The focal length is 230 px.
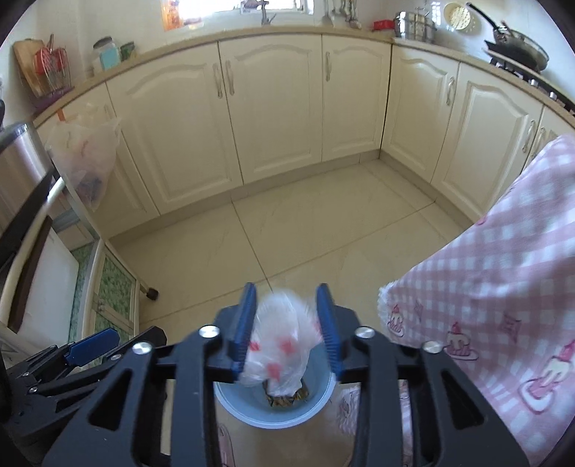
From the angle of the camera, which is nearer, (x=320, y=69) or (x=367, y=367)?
(x=367, y=367)

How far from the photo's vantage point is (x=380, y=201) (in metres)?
1.052

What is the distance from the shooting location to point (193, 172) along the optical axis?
90.0 centimetres

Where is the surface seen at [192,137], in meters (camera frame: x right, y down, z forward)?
(-0.374, -0.383, 0.790)

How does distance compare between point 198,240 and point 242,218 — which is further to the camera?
point 242,218

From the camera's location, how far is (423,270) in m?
0.250

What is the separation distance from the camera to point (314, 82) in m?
0.823

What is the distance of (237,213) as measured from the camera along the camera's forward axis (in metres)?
1.048

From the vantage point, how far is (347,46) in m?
0.735

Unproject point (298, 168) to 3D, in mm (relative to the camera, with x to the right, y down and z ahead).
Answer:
(56, -332, 1131)

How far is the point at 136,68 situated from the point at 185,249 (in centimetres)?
77.1

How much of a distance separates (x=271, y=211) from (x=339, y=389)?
2.555 ft

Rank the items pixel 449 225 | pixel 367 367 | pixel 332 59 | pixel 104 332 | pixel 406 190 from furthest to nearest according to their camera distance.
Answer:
pixel 406 190, pixel 449 225, pixel 332 59, pixel 104 332, pixel 367 367

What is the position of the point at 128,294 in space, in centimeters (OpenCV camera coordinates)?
(-51.8, 20.2, 59.5)

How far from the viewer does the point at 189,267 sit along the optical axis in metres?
0.858

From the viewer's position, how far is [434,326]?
21.4cm

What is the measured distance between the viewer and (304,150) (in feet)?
3.497

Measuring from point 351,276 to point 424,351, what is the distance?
2.497 feet

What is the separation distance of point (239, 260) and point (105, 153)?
0.660 metres

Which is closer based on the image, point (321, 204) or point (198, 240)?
point (198, 240)

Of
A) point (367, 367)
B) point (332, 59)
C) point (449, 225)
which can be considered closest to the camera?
point (367, 367)

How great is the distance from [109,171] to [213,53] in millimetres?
570

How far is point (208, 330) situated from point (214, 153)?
93.1 cm
